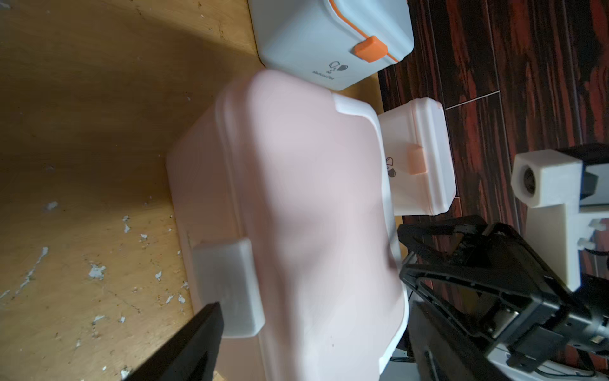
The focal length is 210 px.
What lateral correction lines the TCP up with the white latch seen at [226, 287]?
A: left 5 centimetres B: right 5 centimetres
A
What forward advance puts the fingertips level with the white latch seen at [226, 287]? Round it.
2 centimetres
